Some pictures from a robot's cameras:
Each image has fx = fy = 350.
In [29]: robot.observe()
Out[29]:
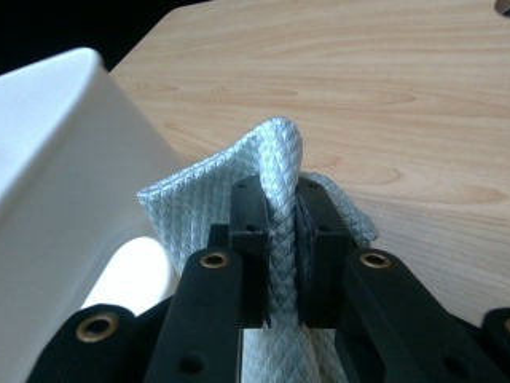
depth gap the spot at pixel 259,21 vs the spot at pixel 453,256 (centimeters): 26
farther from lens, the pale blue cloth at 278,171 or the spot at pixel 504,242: spot at pixel 504,242
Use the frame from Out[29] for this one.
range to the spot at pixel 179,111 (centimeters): 38
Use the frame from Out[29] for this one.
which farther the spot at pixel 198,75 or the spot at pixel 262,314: spot at pixel 198,75
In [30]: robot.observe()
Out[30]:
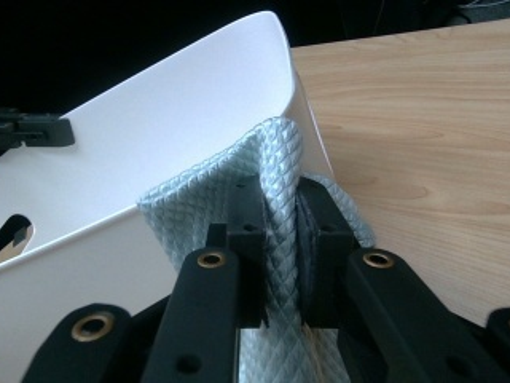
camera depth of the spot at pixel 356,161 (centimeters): 31
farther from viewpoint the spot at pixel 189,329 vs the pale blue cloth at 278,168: pale blue cloth at 278,168
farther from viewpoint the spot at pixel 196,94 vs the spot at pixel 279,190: spot at pixel 196,94
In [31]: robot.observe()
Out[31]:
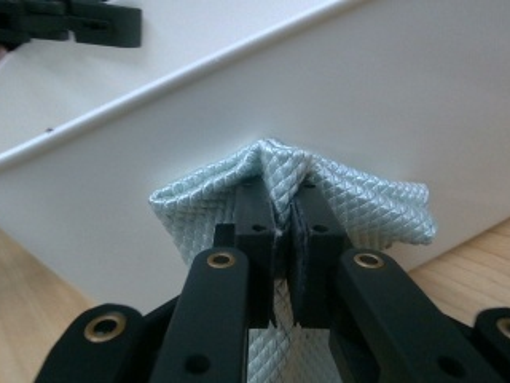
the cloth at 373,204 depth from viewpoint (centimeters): 11
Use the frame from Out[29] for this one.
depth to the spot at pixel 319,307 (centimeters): 8
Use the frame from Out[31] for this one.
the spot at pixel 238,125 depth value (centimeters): 10
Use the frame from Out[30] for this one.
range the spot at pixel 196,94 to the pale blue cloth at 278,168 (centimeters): 19
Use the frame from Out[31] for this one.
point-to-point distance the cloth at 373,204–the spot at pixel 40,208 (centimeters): 10
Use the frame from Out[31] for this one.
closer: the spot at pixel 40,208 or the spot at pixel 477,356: spot at pixel 477,356
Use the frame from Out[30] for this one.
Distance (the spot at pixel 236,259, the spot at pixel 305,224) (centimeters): 2
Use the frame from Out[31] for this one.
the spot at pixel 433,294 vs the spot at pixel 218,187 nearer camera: spot at pixel 218,187
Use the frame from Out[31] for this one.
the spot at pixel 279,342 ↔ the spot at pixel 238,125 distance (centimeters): 6
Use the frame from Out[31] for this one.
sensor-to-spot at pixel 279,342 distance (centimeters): 9
